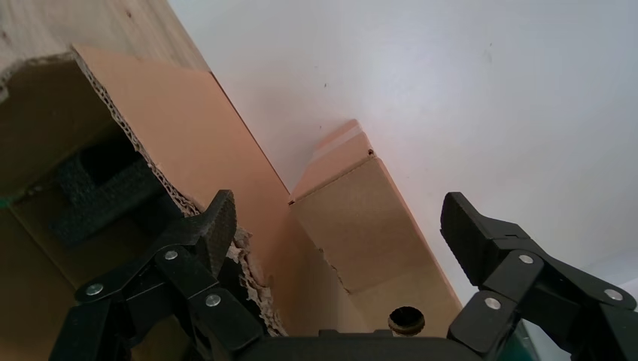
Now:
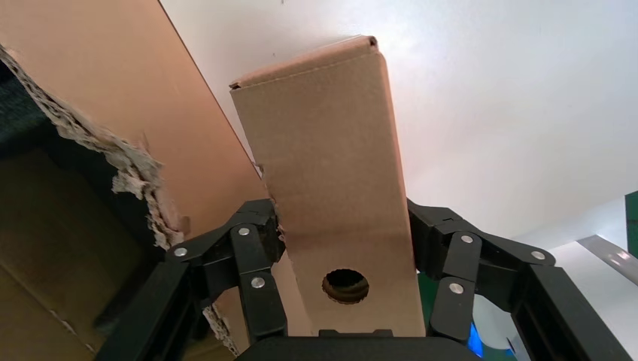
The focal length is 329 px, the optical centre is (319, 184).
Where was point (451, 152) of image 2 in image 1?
[488, 196]
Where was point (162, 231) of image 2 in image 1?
[253, 287]
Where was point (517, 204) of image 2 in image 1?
[563, 240]
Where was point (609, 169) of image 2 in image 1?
out of view
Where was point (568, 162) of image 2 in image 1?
[609, 196]
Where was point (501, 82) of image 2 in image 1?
[527, 130]
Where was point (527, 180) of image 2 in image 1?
[568, 216]
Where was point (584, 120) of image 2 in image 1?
[618, 156]
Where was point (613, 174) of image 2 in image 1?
out of view
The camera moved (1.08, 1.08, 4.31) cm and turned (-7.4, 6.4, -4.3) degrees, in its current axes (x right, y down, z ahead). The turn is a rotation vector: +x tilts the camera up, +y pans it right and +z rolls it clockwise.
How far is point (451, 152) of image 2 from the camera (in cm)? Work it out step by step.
Same point in image 1: (488, 196)
Lens distortion: small
Without the rotation = (488, 196) rotated by (7.4, -6.4, 4.3) degrees = (444, 165)
Shift in y = 165 - 152 = 13 px
Pixels from centre = 165 - 184 = -19 px
Depth = (focal length * move down - pixels from centre * move ahead) / shift = (329 * 1.08 - (-19) * 4.31) / 13 = (355.32 - (-81.89)) / 13 = 437.21 / 13 = 33.6 cm
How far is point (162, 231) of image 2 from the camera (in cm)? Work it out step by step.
Same point in image 1: (253, 287)
Lens distortion: small
Without the rotation = (253, 287) rotated by (7.4, -6.4, 4.3) degrees = (210, 238)
Shift in x = 210 - 162 = 48 px
Pixels from centre = 210 - 319 = -109 px
Depth = (focal length * move right - pixels from centre * move ahead) / shift = (329 * 1.08 - (-109) * 4.31) / 48 = (355.32 - (-469.79)) / 48 = 825.11 / 48 = 17.2 cm
